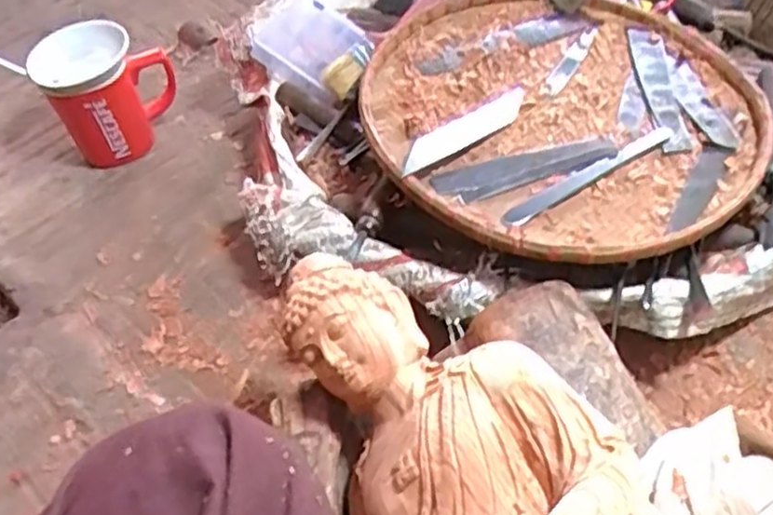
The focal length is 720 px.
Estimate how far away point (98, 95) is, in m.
0.631
